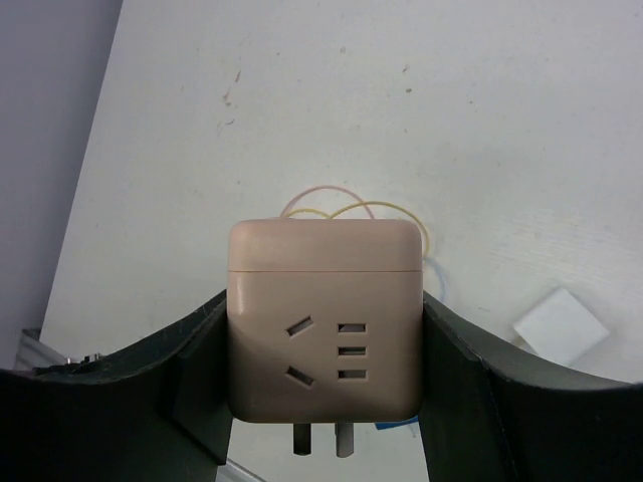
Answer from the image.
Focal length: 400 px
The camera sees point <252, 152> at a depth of 53 centimeters.
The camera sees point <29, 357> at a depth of 70 centimeters.
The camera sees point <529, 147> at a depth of 39 centimeters.
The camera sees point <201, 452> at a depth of 10 centimeters.
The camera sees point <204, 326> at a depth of 10 centimeters.
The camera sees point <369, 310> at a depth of 11 centimeters.
